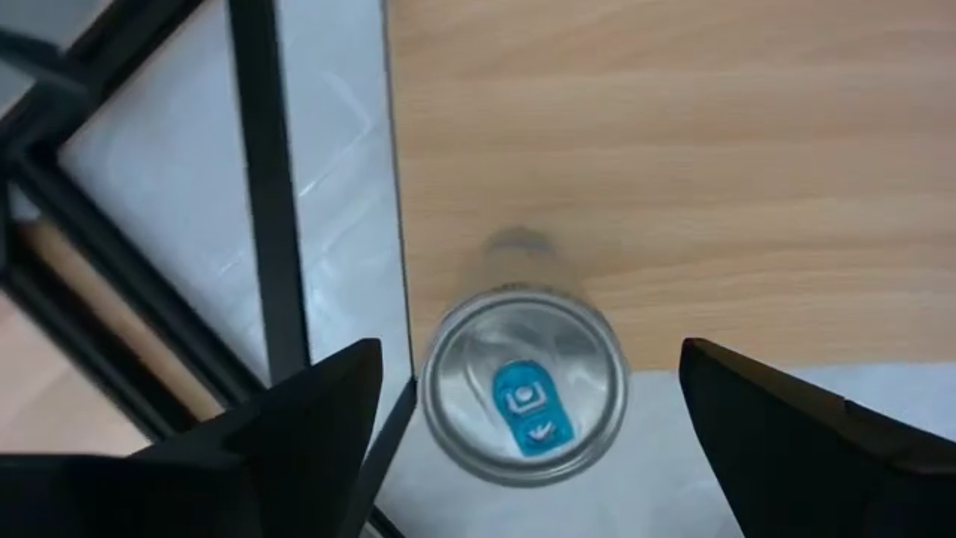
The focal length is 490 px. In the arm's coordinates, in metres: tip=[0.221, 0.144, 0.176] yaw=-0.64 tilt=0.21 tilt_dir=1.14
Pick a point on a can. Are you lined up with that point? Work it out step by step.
Can: at (526, 366)
Where the gripper would land: (526, 355)
Gap right in the image ~ 0.000 m
Gap up in the image ~ -0.002 m
Image right, in the arm's axes = (cos(yaw), sin(yaw)) = (cos(-0.64), sin(-0.64)) = (0.802, -0.597)
Image up, in the arm's axes = (-sin(yaw), cos(yaw)) = (0.597, 0.802)
Move = gap right * image right + gap up * image up = 0.000 * (0.802, -0.597) + (-0.002) * (0.597, 0.802) = (-0.001, -0.002) m
Target = tip + move = (0.221, 0.144) + (-0.001, -0.002) = (0.220, 0.142) m
Length of the move = sqrt((-0.001)**2 + (-0.002)**2) = 0.002 m
Lined up (within 0.02 m)? 0.002 < 0.02, so yes
